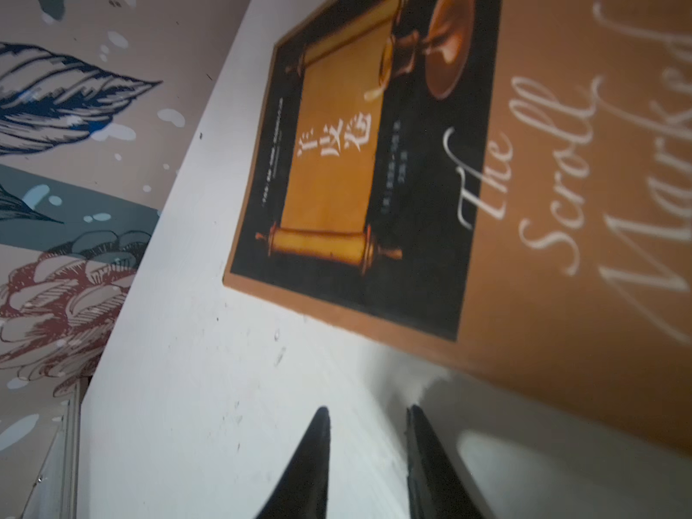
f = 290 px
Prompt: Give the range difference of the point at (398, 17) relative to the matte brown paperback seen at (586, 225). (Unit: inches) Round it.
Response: 2 in

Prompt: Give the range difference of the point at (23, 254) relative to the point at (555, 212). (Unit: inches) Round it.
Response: 12 in

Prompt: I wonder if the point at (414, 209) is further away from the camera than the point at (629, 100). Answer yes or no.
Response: yes

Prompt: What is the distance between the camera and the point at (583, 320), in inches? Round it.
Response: 2 in

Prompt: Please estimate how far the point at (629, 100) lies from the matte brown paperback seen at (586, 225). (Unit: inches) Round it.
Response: 1 in

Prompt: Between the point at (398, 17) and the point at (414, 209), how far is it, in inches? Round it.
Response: 3 in

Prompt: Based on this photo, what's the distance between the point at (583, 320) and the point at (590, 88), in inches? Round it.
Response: 2 in

